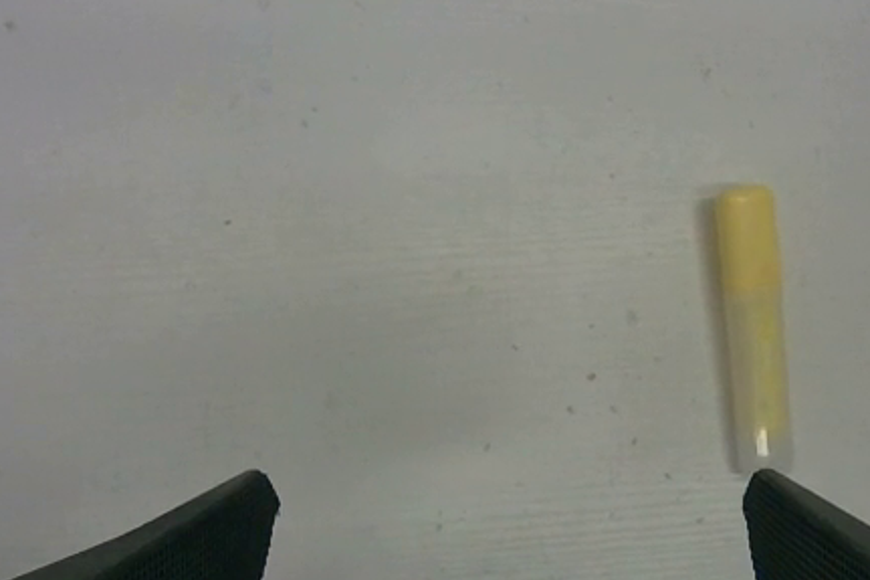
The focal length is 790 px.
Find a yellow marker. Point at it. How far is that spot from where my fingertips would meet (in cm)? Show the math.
Where the fingertips would meet: pixel (500, 528), depth ≈ 14.8 cm
Yellow marker: pixel (743, 209), depth ≈ 31.0 cm
Forward = object depth - fingertip depth = 31.0 - 14.8 = 16.2 cm
Right of the fingertips ≈ 8.7 cm
Down from the fingertips ≈ -9.9 cm
Distance = √(forward² + right² + down²) = √(16.2² + 8.7² + (-9.9)²) = 20.9 cm
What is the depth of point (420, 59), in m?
0.296
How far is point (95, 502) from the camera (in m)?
0.279
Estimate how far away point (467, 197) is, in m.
0.302
